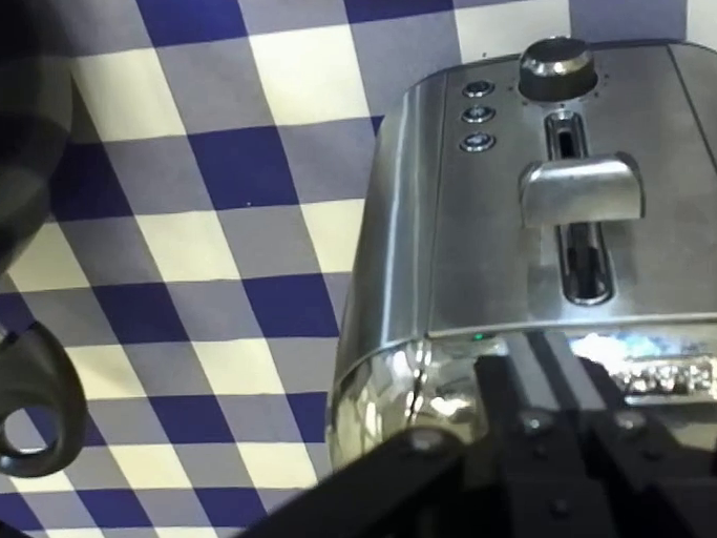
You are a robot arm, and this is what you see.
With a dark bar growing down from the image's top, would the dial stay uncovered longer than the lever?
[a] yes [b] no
b
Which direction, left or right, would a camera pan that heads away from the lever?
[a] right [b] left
b
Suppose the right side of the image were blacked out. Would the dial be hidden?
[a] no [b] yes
b
